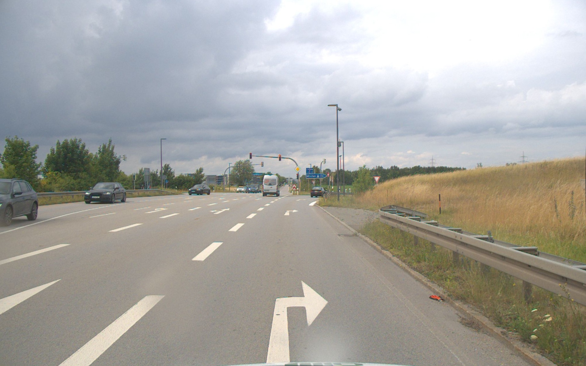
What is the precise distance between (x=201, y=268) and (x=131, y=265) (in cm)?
139

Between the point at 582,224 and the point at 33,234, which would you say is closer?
the point at 582,224

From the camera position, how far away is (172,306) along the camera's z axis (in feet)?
20.5

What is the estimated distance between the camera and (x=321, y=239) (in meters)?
14.4

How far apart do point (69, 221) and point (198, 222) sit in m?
5.32

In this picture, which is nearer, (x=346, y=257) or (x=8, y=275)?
(x=8, y=275)

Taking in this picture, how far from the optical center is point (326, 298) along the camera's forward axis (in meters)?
6.94

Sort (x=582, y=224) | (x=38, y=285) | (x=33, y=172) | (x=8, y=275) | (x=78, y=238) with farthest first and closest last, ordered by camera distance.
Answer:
(x=33, y=172)
(x=78, y=238)
(x=582, y=224)
(x=8, y=275)
(x=38, y=285)

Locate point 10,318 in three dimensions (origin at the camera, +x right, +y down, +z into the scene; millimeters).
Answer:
(-3347, 1537, 5745)

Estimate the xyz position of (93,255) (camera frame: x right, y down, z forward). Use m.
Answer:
(-4.44, 1.56, 10.71)

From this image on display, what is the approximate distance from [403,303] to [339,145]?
29.4m

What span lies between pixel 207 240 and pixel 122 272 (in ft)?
16.9

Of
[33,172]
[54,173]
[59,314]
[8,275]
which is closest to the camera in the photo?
[59,314]

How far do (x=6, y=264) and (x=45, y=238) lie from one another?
15.5ft

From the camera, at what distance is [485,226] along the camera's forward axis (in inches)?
564

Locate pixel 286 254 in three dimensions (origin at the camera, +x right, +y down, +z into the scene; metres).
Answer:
(-0.27, 1.61, 11.16)

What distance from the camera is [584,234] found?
10346mm

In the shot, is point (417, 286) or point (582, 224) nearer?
point (417, 286)

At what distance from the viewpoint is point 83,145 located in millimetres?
51384

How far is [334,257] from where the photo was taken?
10675 millimetres

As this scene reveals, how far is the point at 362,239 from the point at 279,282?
6321 mm

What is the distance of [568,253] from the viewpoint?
8.54m

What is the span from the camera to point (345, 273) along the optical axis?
349 inches
